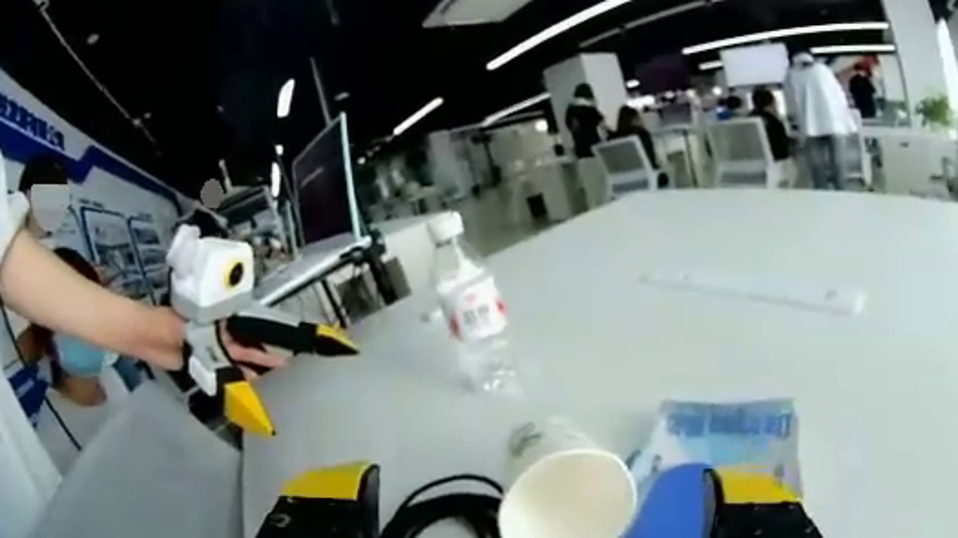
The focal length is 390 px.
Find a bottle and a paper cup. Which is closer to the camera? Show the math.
Bottle: at (464, 283), depth ≈ 34.0 cm
Paper cup: at (570, 498), depth ≈ 17.2 cm
Compare the depths: 17.2 < 34.0
Closer to the camera: paper cup
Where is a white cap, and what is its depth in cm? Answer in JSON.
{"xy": [444, 225], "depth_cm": 33.1}
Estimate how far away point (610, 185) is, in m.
3.230
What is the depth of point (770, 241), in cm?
54.1
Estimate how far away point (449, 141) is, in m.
4.863
